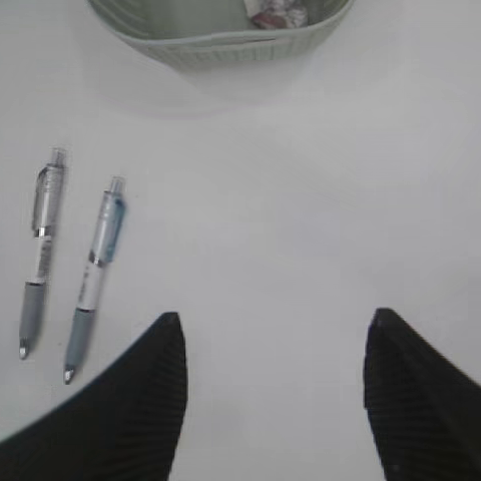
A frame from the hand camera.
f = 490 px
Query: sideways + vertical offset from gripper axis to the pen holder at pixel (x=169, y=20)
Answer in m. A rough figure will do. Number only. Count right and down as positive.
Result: -0.07, -0.06
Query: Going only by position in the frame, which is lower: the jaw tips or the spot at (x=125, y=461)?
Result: the spot at (x=125, y=461)
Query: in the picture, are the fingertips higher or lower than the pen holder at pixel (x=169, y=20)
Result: lower
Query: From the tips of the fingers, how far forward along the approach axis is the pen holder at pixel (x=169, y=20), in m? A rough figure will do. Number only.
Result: 0.27
